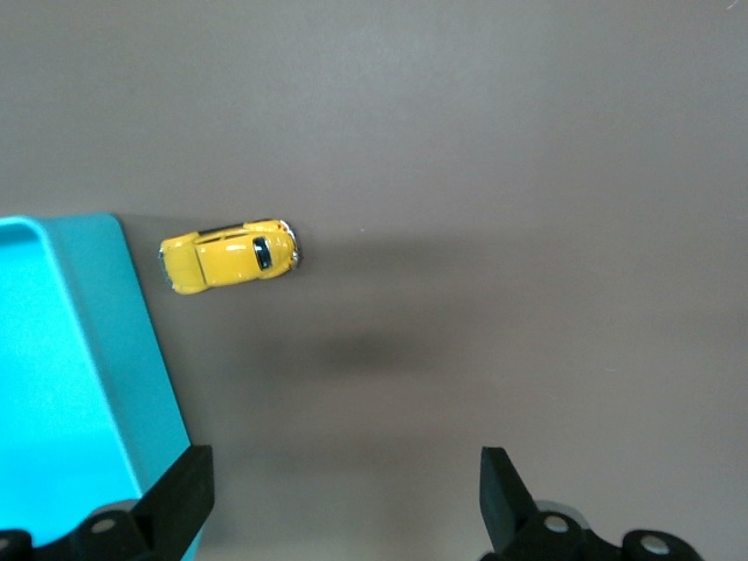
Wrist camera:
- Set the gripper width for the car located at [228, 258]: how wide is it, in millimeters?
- 45 millimeters
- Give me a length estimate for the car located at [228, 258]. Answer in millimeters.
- 108 millimeters
